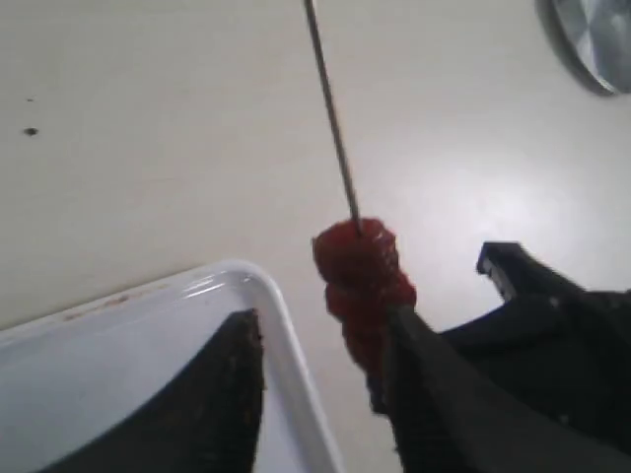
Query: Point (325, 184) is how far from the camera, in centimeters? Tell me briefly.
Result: Point (325, 184) appears at a camera distance of 35.4 cm.
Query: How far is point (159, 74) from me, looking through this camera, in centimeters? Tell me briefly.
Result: Point (159, 74) is at a depth of 30.5 cm.
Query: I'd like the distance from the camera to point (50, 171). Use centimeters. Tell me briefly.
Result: From the viewpoint of this photo, point (50, 171) is 25.9 cm away.
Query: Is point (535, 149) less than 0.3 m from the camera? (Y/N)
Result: N
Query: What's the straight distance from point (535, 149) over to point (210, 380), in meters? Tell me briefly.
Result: distance from point (535, 149) to point (210, 380) is roughly 0.506 m
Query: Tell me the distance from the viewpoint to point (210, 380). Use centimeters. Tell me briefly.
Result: In this image, the depth of point (210, 380) is roughly 8.4 cm.
